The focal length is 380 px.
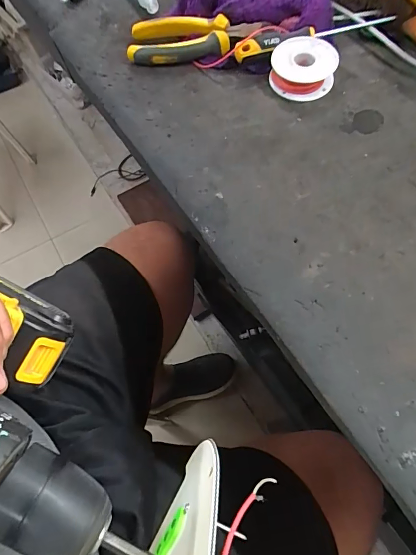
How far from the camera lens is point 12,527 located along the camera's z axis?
155mm

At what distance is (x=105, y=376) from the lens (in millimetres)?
439

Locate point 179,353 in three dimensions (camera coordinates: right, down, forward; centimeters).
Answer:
(-7.5, 20.1, 99.8)

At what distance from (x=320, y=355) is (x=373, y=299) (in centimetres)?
5.7

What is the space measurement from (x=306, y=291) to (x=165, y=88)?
26.0 centimetres

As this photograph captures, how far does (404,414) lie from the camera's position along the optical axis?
0.23m

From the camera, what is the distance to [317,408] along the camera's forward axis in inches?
23.22

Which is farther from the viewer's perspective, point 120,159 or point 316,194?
point 120,159

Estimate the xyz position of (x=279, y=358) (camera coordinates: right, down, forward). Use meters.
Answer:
(0.117, 0.133, 0.617)

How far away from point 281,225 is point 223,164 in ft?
0.27

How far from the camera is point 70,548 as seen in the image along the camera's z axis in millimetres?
157

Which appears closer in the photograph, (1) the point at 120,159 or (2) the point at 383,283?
(2) the point at 383,283

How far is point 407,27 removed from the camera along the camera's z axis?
0.40 meters

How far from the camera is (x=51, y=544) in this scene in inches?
6.15

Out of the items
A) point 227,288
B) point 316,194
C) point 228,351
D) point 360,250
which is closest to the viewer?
point 360,250

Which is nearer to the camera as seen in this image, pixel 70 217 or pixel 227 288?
pixel 227 288

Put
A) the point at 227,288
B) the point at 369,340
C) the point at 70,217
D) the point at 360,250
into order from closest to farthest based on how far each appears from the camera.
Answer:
the point at 369,340 < the point at 360,250 < the point at 227,288 < the point at 70,217

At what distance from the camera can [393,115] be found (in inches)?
13.79

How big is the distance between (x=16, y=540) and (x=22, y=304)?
19.6 centimetres

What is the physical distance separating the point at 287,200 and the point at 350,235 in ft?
0.19

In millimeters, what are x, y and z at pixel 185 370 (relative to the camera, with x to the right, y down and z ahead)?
(-59, 240, 978)

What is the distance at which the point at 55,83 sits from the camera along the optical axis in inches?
61.65

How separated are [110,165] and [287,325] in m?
1.26
